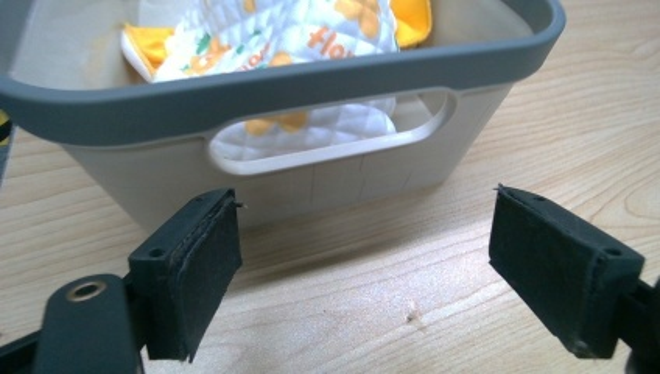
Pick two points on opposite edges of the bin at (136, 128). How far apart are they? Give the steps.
Physical size ≈ 15.9 cm
Edge pixels: (11, 115), (491, 115)
Apparent size = 491 - 11 = 480 px
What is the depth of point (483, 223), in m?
0.175
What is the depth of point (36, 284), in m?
0.141
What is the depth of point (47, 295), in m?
0.139
